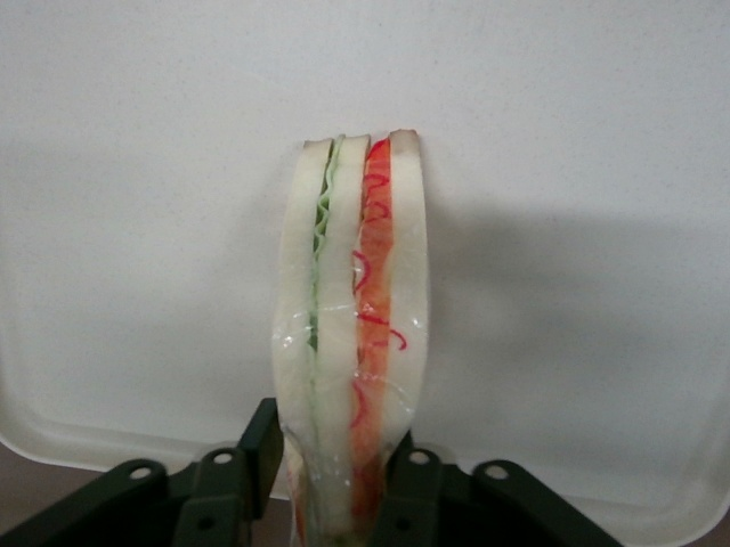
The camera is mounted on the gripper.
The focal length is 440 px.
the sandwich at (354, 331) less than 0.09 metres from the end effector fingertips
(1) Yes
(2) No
(1)
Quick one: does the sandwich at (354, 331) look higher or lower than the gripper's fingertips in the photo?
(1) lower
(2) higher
(2)
